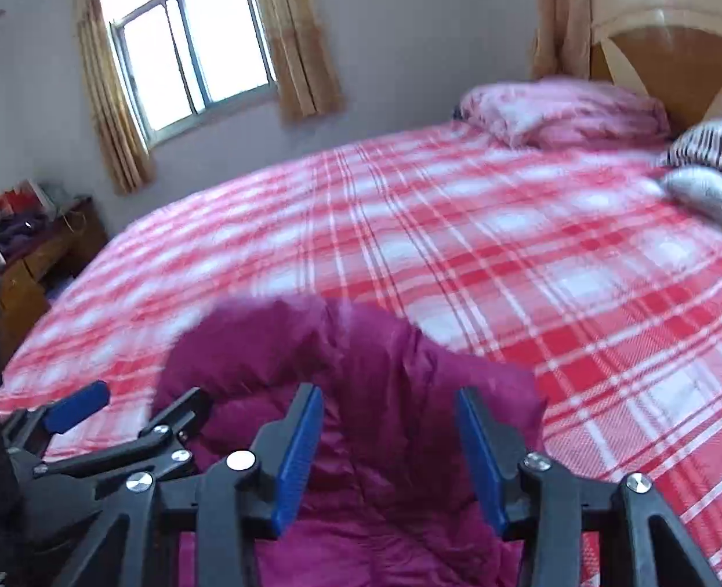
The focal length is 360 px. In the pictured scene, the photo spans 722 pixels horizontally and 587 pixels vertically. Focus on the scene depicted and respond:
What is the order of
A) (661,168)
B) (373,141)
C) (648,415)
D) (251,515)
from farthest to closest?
(373,141) → (661,168) → (648,415) → (251,515)

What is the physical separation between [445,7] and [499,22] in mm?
338

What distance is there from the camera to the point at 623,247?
34.8cm

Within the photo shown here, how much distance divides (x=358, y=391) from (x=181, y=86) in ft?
7.849

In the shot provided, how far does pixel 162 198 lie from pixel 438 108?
1.832 m

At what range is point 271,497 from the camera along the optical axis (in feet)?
0.223

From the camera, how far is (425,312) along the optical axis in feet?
1.154

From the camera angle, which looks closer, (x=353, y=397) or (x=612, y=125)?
(x=353, y=397)

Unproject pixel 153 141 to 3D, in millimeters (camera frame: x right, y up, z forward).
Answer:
(-1347, 979, 1859)

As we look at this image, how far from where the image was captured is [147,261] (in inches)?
30.58

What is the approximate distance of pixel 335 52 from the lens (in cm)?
166.5

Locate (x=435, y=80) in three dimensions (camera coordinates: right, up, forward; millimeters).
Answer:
(411, 1242, 1768)

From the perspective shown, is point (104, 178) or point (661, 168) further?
point (104, 178)

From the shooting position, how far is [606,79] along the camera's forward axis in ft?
2.693

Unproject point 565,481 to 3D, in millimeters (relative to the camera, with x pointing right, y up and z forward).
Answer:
(44, -41, 60)

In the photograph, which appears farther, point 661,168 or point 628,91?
point 628,91

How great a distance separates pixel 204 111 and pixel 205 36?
0.511 metres

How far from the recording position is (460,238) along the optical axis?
0.456 meters

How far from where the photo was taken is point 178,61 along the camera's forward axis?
1645 millimetres

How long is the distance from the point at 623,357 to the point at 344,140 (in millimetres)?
1999

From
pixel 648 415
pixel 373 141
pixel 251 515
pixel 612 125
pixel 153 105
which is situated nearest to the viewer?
pixel 251 515

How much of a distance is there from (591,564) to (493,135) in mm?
947

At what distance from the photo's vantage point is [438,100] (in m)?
1.831
